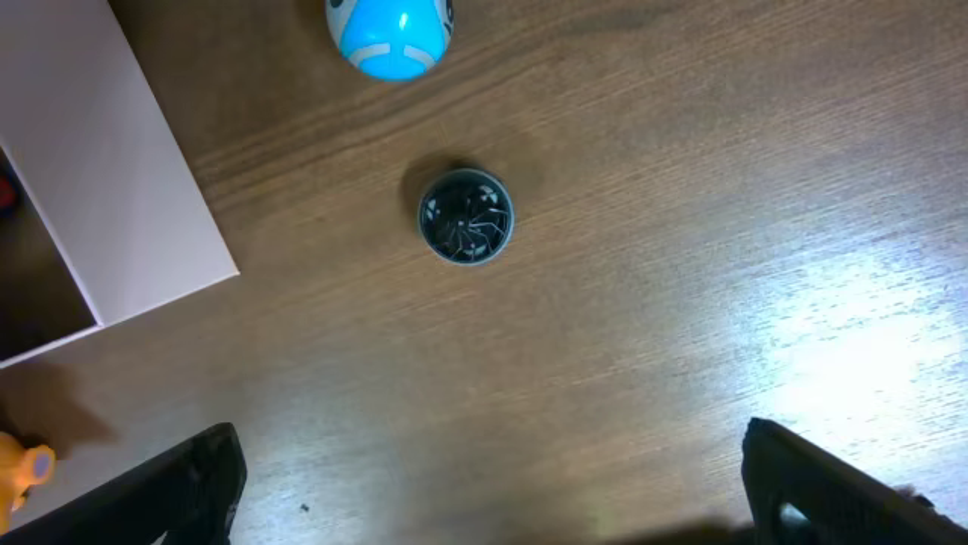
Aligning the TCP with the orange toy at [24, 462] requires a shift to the left.
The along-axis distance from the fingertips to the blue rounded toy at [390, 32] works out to 17.0 cm.
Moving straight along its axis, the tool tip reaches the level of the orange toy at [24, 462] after 19.5 cm.
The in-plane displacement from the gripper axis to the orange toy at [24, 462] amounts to 33.8 cm left and 20.8 cm down.
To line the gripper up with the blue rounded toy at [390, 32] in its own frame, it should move 4.1 cm left and 7.7 cm up.
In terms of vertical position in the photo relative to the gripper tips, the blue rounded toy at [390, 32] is further up.
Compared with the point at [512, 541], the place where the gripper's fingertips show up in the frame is higher.
